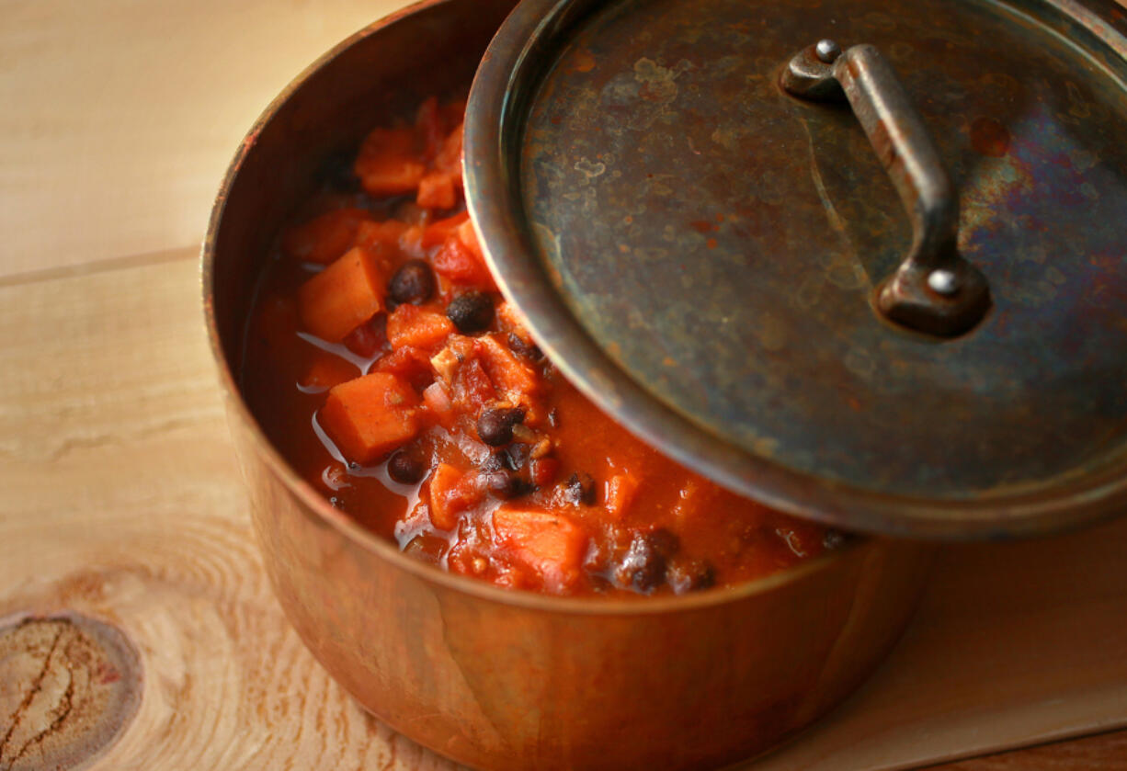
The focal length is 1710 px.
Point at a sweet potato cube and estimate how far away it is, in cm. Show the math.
Pixel: (369, 416)
Opposite edges: (324, 429), (417, 402)
Size in pixels = sqrt((417 - 324)^2 + (429 - 402)^2) = 97 px
Physical size: about 2.5 cm
Distance = focal length * physical size / size in pixels = 1710 * 2.5 / 97 = 44.1 cm
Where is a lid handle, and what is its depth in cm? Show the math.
Pixel: (913, 177)
Opposite edges: (834, 41), (965, 331)
Size in pixels = sqrt((965 - 834)^2 + (331 - 41)^2) = 318 px
Physical size: about 6.7 cm
Distance = focal length * physical size / size in pixels = 1710 * 6.7 / 318 = 36.0 cm
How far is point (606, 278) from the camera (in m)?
0.373
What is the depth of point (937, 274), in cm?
36.2
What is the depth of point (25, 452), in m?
0.497
